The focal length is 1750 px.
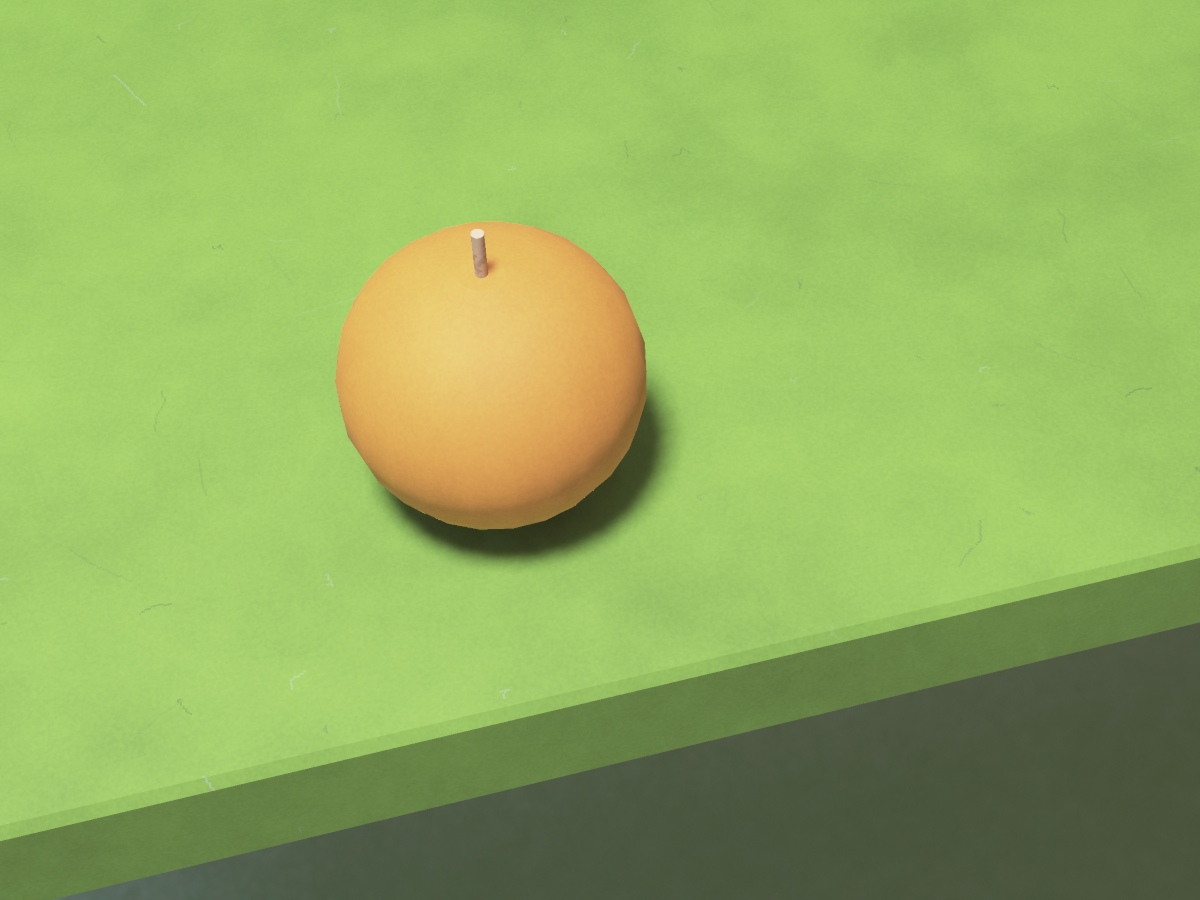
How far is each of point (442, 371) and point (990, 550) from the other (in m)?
0.117

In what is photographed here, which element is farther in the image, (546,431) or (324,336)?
(324,336)

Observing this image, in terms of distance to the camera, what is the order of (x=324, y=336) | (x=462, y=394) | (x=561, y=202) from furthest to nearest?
1. (x=561, y=202)
2. (x=324, y=336)
3. (x=462, y=394)

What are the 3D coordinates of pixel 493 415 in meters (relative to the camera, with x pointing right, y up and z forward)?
(-0.019, 0.006, 0.316)

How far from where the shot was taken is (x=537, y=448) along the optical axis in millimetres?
320

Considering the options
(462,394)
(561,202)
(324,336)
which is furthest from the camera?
(561,202)

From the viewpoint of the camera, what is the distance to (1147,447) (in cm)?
36.6

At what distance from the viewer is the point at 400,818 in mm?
1009

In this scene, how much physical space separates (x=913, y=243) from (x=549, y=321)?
0.122m

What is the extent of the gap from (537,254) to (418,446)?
0.043m

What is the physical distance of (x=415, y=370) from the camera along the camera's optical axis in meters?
0.318

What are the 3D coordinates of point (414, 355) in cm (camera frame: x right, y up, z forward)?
(-3.4, 1.7, 31.8)

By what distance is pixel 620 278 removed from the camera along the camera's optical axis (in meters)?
0.401

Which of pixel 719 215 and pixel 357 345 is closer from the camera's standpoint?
pixel 357 345

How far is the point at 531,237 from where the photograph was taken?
0.334 m

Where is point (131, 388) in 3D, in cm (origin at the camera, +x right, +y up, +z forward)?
(-10.3, 1.3, 38.3)

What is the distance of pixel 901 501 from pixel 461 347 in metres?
0.101

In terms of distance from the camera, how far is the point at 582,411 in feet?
1.057

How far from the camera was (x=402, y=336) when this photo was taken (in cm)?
32.0

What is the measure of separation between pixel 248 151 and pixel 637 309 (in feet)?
0.363

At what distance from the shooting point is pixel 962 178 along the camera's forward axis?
420 millimetres

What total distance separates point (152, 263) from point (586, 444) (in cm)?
13.8
